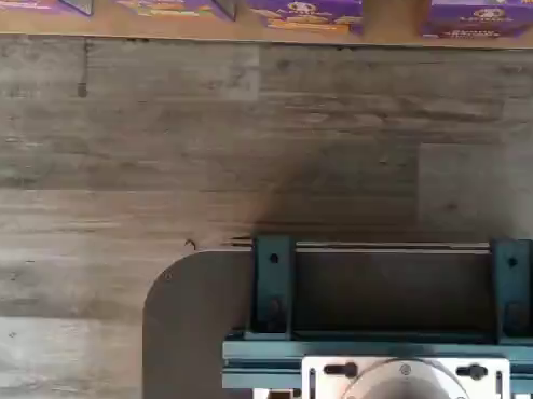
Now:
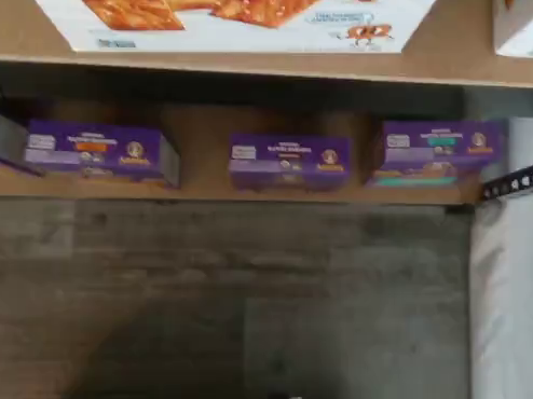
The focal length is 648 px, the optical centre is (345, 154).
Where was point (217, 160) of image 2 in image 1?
[401, 2]
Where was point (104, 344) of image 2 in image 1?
[290, 180]
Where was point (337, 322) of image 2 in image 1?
[510, 170]
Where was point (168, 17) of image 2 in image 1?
out of view
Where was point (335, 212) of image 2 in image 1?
[510, 61]
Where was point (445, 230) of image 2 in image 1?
out of view
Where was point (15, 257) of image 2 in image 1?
[208, 99]
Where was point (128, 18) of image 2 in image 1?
out of view
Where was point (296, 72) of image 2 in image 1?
out of view
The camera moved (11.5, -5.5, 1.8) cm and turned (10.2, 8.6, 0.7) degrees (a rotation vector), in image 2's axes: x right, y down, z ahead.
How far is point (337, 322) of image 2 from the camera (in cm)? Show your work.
Same point in image 1: (510, 170)
Lens distortion: small
With the camera's turn undone = (510, 170) rotated by (-10.2, -8.6, -0.7) degrees = (412, 284)
Shift in x = 412 - 337 = 75 px
Pixels from centre = 412 - 345 = 67 px
Depth = (focal length × move right - pixels from centre × move ahead) / shift = (648 × 11.5 - 67 × 1.8) / 75 = (7452 - 120.6) / 75 = 7331.4 / 75 = 97.8 cm
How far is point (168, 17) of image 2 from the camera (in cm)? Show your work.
Same point in image 1: out of view, so can't triangulate
Depth ≈ 24.1 cm
